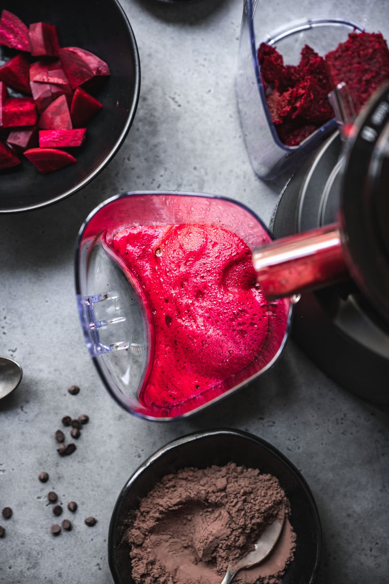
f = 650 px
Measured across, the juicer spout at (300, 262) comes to 0.03 m.
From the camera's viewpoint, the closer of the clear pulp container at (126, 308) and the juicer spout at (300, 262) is the juicer spout.
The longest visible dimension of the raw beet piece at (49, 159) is 0.03 m.
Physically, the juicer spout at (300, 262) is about 0.04 m in length.
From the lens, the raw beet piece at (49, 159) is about 0.43 m away.
